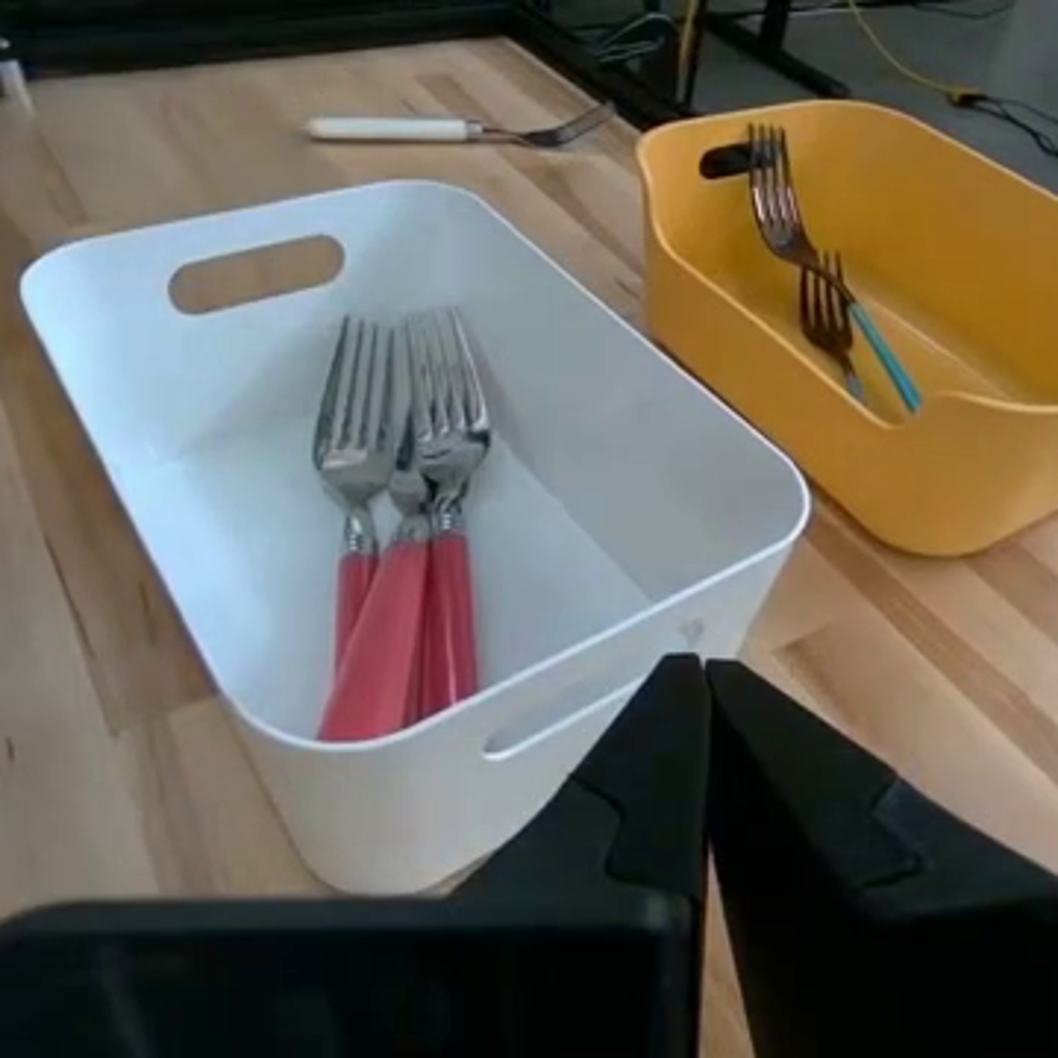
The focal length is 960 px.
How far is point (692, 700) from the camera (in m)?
0.090
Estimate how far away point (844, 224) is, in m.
0.445
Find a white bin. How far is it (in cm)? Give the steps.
Position in the image: (636, 501)
Endpoints: (176, 601), (660, 354)
Span in the image = sqrt((660 - 176)^2 + (601 - 354)^2) = 543 px
Real span: about 16.1 cm
Distance = focal length * real span / span in the image = 960 * 16.1 / 543 = 28.5 cm
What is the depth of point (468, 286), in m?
0.330
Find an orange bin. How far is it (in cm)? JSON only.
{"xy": [1053, 327], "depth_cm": 38.3}
